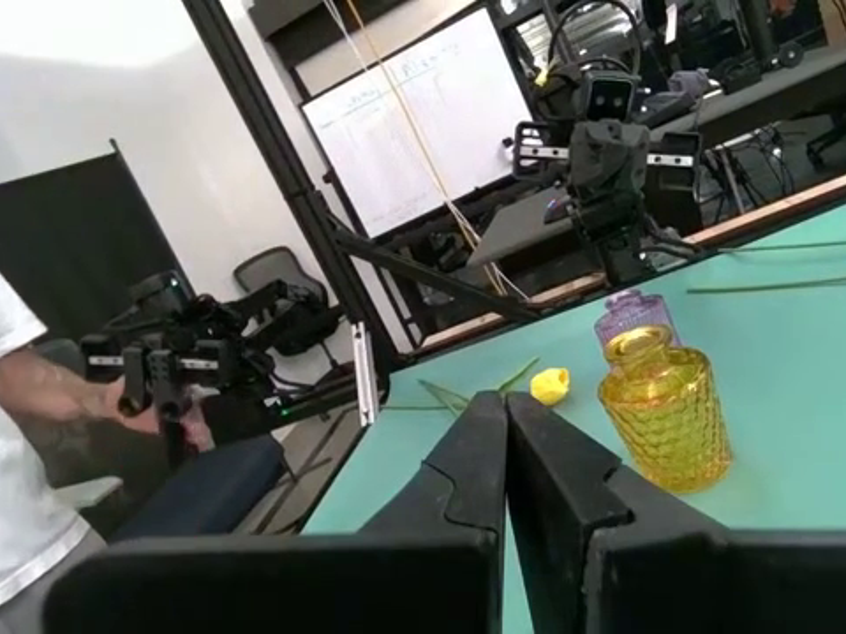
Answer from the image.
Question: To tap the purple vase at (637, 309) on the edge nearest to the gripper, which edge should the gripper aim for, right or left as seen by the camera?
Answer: Left.

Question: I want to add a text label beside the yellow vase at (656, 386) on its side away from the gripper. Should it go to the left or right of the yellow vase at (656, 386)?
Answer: Right.

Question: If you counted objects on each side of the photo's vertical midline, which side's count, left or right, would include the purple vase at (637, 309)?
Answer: Right.

